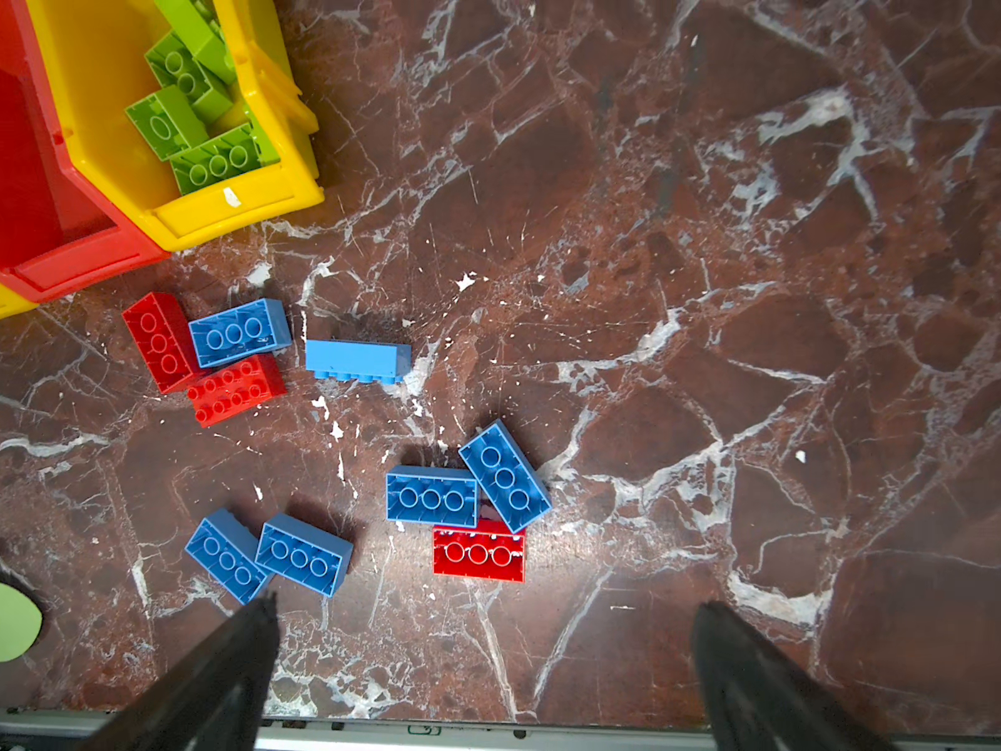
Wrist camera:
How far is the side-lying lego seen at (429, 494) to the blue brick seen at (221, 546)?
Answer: 169 mm.
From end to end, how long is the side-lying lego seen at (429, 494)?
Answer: 65 mm.
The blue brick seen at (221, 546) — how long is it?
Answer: 68 mm.
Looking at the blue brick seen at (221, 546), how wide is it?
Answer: 42 mm.
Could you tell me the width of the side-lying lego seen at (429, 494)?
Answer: 38 mm.
